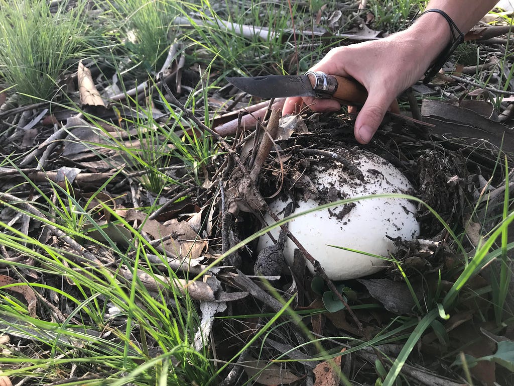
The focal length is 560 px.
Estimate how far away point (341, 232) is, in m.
0.469
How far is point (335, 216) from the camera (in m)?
0.474
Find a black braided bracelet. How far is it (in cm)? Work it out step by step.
Location: (447, 49)
Edges: (425, 84), (451, 17)
Span in the image = sqrt((451 - 425)**2 + (84 - 17)**2) = 72 px
True span ~ 7.5 cm
Distance = focal length * true span / span in the image = 560 * 7.5 / 72 = 58.3 cm
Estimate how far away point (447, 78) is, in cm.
66.2
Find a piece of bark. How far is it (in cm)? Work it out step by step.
Location: (390, 295)
Edges: (358, 279), (412, 307)
Span in the image = sqrt((412 - 358)**2 + (307 - 279)**2) = 61 px
True span ~ 4.9 cm
Distance = focal length * true span / span in the image = 560 * 4.9 / 61 = 45.0 cm
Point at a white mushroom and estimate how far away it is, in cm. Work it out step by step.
Location: (352, 217)
Edges: (259, 250), (409, 185)
Span in the image = sqrt((409 - 259)**2 + (250 - 185)**2) = 163 px
True span ~ 13.7 cm
Distance = focal length * true span / span in the image = 560 * 13.7 / 163 = 47.1 cm
